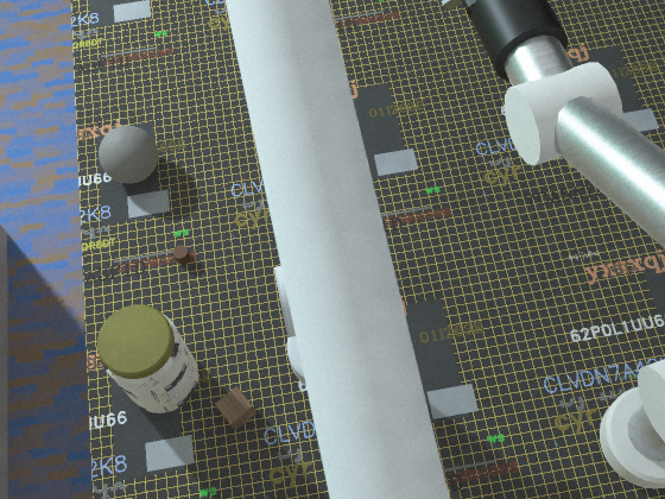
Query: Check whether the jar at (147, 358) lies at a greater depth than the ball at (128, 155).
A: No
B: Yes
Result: A: No
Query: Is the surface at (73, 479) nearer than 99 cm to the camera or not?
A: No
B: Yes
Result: A: No
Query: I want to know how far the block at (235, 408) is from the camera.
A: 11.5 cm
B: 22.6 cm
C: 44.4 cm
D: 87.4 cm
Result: D: 87.4 cm
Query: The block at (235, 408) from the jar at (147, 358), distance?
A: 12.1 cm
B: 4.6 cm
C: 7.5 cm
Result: A: 12.1 cm
